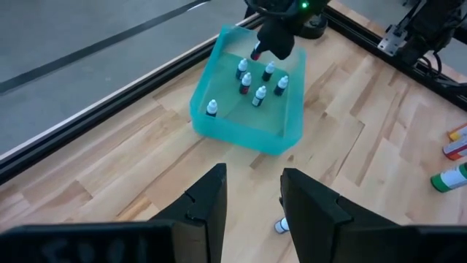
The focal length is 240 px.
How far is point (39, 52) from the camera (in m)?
1.381
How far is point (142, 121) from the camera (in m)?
0.377
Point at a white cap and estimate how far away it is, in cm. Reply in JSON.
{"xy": [211, 109], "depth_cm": 38.8}
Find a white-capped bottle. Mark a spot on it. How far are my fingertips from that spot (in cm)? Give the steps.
Where the fingertips would meet: pixel (257, 175), depth ≈ 11.0 cm
White-capped bottle: pixel (260, 94), depth ≈ 41.3 cm
Forward = object depth − fingertip depth = 41.3 − 11.0 = 30.3 cm
Right of the fingertips ≈ 3.3 cm
Down from the fingertips ≈ -8.7 cm
Straight-line distance = √(forward² + right² + down²) = √(30.3² + 3.3² + (-8.7)²) = 31.7 cm
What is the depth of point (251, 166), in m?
0.375
